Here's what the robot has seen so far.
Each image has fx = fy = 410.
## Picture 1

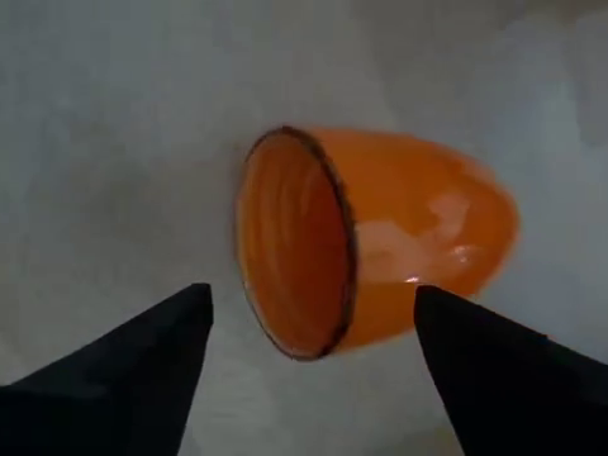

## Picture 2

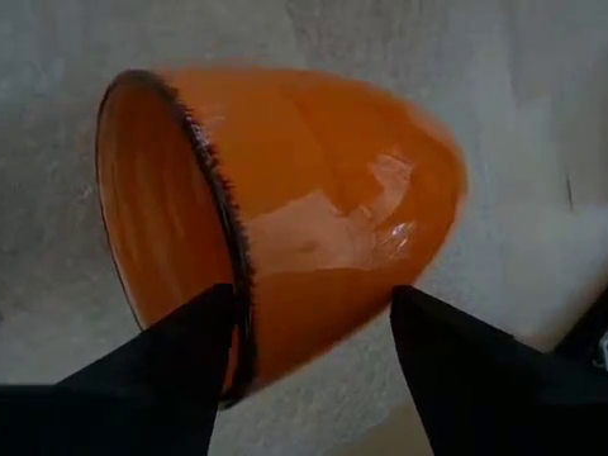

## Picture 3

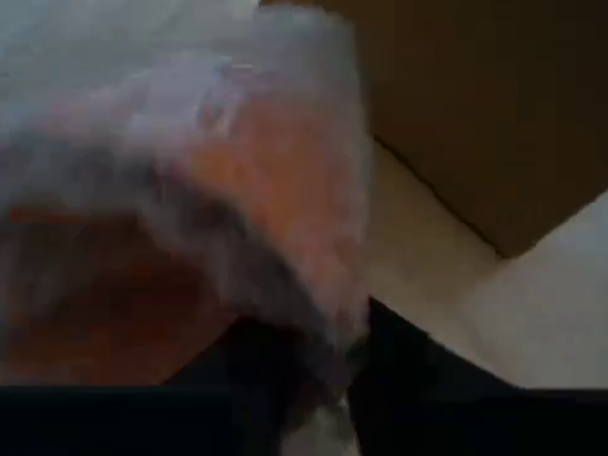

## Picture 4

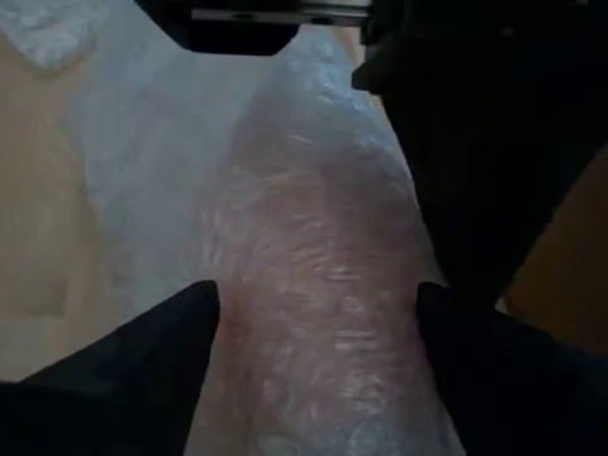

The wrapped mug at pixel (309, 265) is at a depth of 12 cm.
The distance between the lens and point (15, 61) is 21 cm.
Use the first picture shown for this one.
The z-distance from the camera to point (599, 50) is 27 cm.
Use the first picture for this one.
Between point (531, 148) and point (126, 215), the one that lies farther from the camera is point (531, 148).
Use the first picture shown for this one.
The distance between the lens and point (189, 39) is 17 cm.
